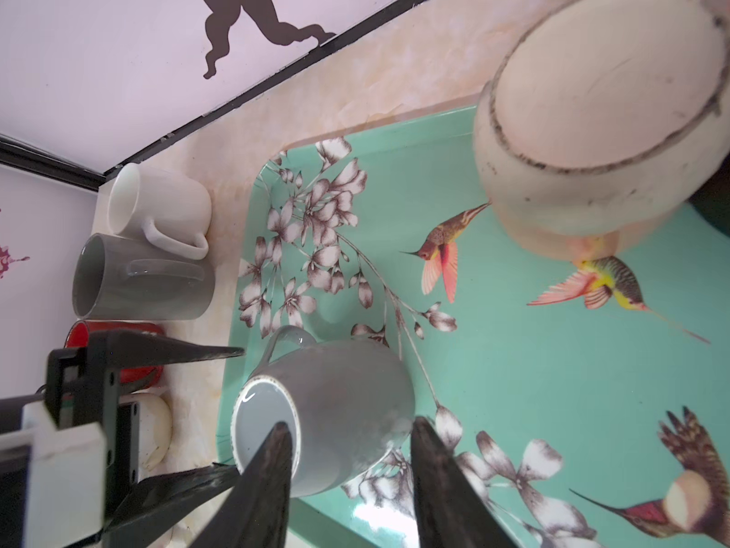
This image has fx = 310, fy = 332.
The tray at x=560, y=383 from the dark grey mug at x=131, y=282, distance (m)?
0.363 m
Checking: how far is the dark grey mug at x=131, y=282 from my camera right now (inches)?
11.9 in
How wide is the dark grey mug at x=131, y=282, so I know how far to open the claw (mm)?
78 mm
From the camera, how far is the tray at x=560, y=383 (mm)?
178 mm
